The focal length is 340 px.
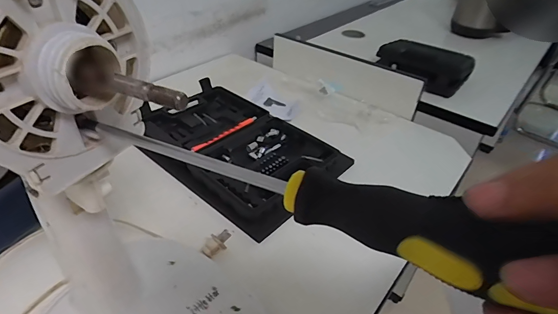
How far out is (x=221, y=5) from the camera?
36.20 inches

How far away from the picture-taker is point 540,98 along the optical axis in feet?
7.714

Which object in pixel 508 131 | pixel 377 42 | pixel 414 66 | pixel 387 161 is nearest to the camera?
pixel 387 161

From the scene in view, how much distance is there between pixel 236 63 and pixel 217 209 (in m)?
0.529

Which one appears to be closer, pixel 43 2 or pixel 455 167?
pixel 43 2

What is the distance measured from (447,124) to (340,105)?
25.2 cm

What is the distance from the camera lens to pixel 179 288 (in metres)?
0.361

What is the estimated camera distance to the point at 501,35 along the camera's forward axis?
120.1 centimetres

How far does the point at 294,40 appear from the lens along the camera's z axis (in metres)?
0.859

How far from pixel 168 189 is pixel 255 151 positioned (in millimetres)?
161

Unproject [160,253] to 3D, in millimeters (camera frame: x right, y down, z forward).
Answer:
(-138, 112, 391)

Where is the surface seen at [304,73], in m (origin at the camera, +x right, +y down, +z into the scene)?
(0.066, -0.217, 0.892)

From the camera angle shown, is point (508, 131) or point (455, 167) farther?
point (508, 131)

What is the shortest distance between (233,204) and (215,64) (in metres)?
0.529

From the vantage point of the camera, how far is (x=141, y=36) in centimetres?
19.7

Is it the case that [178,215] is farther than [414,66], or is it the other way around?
[414,66]

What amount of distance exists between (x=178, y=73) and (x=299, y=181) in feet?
2.696

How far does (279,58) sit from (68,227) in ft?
2.458

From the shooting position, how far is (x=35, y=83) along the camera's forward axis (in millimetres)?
147

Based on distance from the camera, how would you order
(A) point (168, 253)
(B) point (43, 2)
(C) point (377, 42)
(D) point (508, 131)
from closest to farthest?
(B) point (43, 2) < (A) point (168, 253) < (C) point (377, 42) < (D) point (508, 131)

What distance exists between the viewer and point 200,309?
34.3 centimetres

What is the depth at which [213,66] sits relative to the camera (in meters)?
0.893

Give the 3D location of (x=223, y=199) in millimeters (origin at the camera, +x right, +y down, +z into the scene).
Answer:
(-82, 63, 500)
